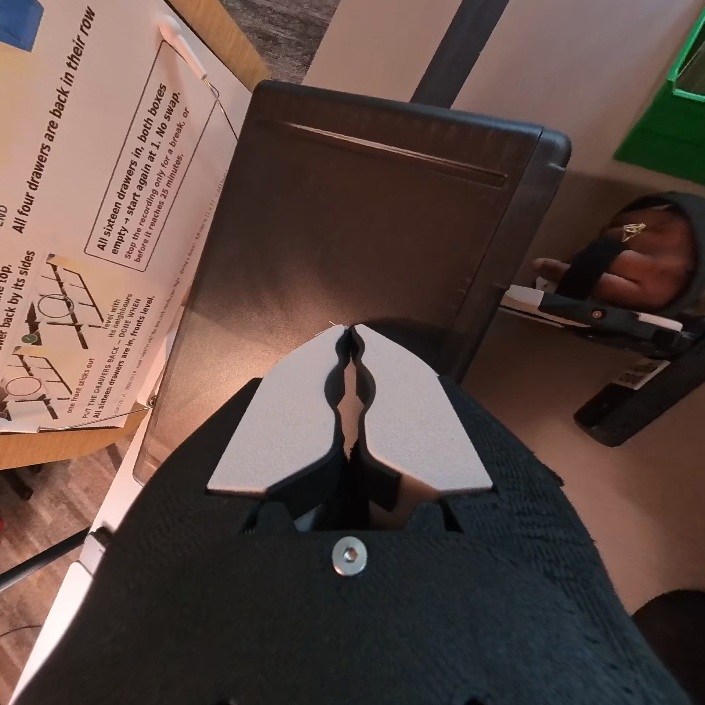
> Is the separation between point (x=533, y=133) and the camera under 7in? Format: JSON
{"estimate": true}
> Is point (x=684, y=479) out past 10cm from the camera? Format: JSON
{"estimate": true}
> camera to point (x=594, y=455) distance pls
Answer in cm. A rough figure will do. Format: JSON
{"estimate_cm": 30}
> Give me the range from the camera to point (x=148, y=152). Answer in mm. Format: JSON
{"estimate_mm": 178}
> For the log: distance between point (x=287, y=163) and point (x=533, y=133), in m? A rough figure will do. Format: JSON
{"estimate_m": 0.11}
